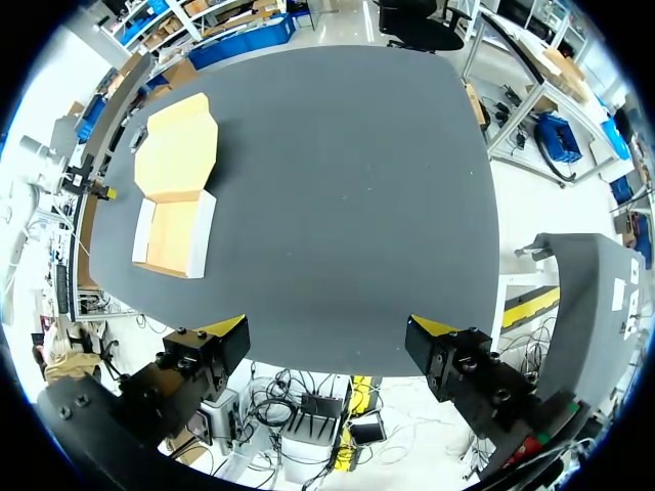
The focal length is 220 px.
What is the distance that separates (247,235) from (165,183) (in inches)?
8.37

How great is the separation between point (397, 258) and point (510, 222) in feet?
3.712

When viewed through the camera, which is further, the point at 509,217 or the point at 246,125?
the point at 509,217

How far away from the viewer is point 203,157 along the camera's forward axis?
0.288 meters

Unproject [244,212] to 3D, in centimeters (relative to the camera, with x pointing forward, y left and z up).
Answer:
(32.5, 13.8, 5.4)

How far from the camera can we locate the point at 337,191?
308mm

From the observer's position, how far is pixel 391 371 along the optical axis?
0.261 metres

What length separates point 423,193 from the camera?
0.290 m

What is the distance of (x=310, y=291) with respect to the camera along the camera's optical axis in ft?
0.962

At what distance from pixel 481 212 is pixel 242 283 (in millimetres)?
389

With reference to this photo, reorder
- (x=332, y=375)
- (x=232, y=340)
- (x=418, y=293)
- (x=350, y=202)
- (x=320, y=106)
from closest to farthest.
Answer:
(x=232, y=340)
(x=418, y=293)
(x=350, y=202)
(x=320, y=106)
(x=332, y=375)

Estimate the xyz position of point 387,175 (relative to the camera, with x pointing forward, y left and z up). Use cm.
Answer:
(30.1, -8.6, 10.5)

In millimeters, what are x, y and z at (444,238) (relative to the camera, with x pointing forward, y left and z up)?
(277, -164, 10)

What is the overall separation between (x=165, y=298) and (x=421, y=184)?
50.5cm

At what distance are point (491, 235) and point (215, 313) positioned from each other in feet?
1.510

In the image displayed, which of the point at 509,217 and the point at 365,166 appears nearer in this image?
the point at 365,166

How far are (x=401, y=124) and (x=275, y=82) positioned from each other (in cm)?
29.3

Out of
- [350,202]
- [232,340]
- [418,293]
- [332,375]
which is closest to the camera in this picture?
[232,340]

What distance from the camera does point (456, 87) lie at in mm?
307

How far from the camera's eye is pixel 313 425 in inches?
30.78

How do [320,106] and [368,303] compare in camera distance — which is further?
[320,106]

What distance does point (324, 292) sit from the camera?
290 mm

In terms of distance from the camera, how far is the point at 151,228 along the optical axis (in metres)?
0.357
